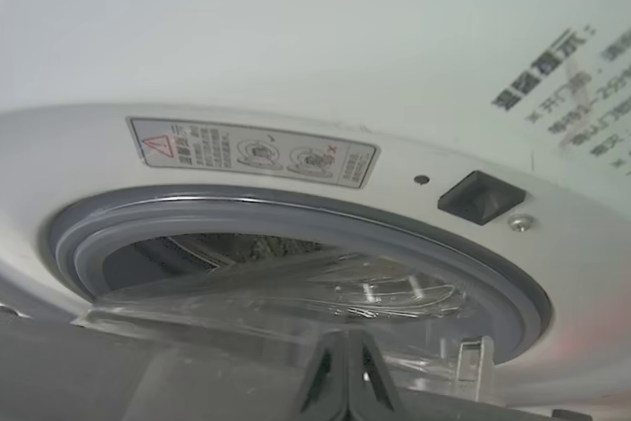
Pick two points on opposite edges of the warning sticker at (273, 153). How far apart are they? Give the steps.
Physical size ≈ 7.9 cm
Edges: (135, 139), (371, 164)
Size in the image = √((371 - 135)² + (164 - 139)²) = 237 px
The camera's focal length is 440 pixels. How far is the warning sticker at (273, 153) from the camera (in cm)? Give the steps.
Depth = focal length × physical size / size in the image = 440 × 7.9 / 237 = 14.7 cm
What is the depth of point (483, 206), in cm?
15.7
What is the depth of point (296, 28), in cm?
7.9
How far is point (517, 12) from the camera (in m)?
0.070
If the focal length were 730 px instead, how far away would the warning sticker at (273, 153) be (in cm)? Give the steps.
Depth = focal length × physical size / size in the image = 730 × 7.9 / 237 = 24.3 cm
